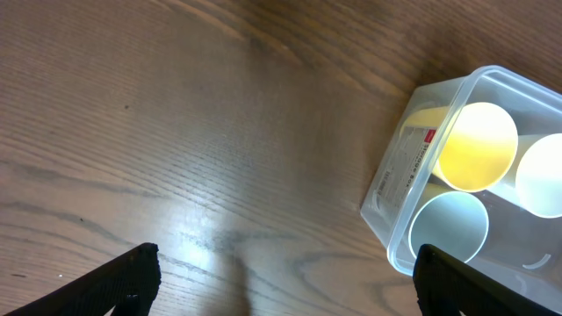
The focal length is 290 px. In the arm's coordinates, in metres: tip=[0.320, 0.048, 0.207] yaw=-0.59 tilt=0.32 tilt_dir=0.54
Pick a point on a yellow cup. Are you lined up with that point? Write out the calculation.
Yellow cup: pixel (477, 157)
Going straight down, the gripper lands at: (253, 156)
Error right in the image ≈ 0.203 m
Error up in the image ≈ 0.008 m
Image right, in the arm's axes = (cos(yaw), sin(yaw)) = (cos(-0.59), sin(-0.59)) = (0.831, -0.556)
Image up, in the arm's axes = (-sin(yaw), cos(yaw)) = (0.556, 0.831)
Move = error right · image right + error up · image up = 0.203 · (0.831, -0.556) + 0.008 · (0.556, 0.831) = (0.173, -0.106) m
Goal = tip + move = (0.320, 0.048) + (0.173, -0.106) = (0.493, -0.058) m
Length of the move = √(0.173² + (-0.106)²) = 0.203 m
Lined up (within 0.02 m)? 0.203 ≥ 0.02, so no
